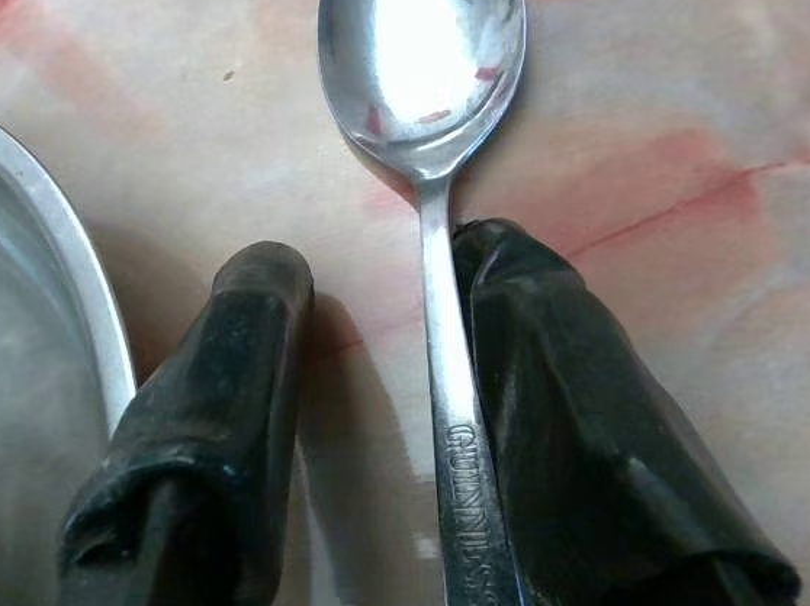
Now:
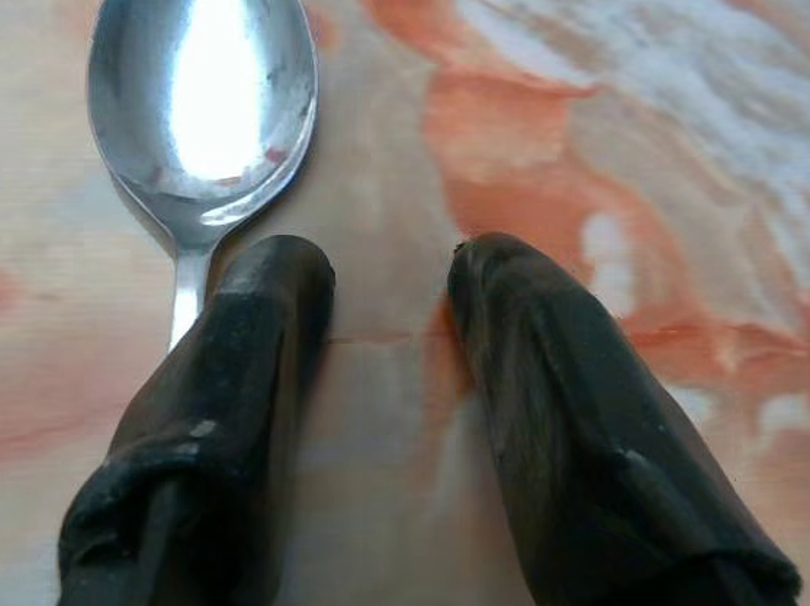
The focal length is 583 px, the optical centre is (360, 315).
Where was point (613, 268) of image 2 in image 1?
out of view
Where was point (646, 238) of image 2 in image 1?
out of view
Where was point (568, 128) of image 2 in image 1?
out of view
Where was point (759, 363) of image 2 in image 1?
out of view
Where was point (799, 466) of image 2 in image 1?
out of view
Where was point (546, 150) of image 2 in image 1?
out of view
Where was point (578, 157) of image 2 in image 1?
out of view
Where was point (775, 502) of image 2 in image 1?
out of view
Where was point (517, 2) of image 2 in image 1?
out of view
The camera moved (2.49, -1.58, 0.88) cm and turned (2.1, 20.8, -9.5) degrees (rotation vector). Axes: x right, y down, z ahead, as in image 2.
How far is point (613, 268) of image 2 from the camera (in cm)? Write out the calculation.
Match in image 1: out of view, so can't triangulate
Estimated depth ≈ 12.4 cm
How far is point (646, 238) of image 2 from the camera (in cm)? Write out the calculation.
Match in image 1: out of view, so can't triangulate
Estimated depth ≈ 12.9 cm
